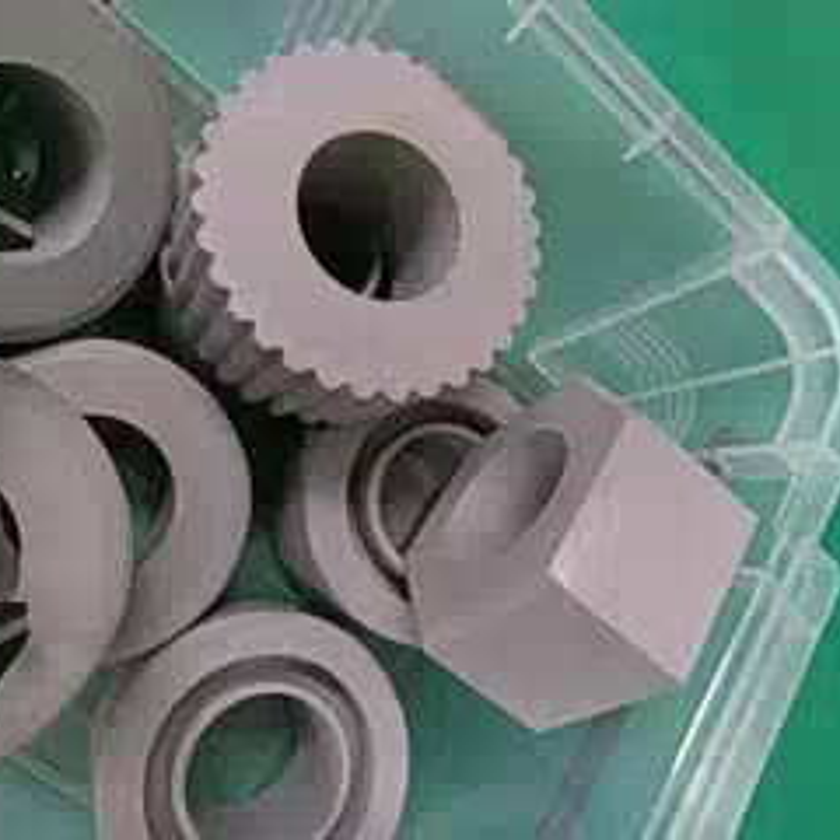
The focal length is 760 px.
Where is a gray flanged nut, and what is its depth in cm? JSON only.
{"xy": [582, 540], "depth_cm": 18.1}
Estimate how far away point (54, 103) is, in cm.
21.9
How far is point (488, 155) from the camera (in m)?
0.230
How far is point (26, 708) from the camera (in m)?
0.174
